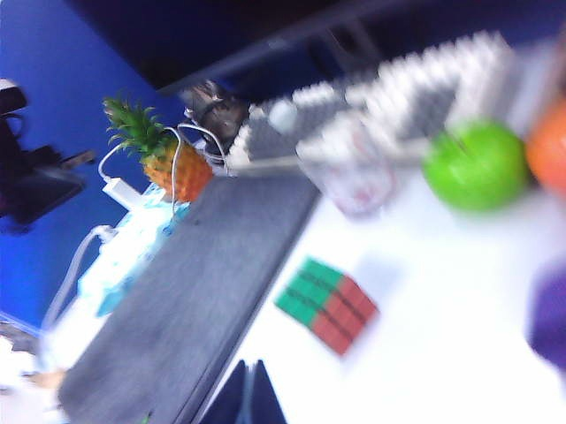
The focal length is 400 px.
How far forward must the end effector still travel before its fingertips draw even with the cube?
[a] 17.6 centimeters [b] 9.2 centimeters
a
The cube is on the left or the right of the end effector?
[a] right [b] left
a
